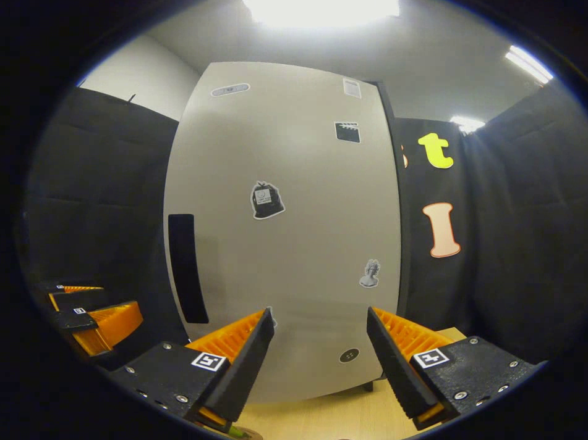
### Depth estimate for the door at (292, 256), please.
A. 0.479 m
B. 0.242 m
B. 0.242 m

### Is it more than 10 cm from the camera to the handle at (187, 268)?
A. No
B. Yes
B. Yes

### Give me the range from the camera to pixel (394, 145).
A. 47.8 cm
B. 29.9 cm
B. 29.9 cm

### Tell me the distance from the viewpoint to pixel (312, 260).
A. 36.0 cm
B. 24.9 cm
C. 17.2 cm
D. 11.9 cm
B. 24.9 cm

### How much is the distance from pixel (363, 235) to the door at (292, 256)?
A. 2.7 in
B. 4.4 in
B. 4.4 in

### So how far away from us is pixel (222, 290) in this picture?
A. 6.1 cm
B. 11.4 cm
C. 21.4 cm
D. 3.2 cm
C. 21.4 cm

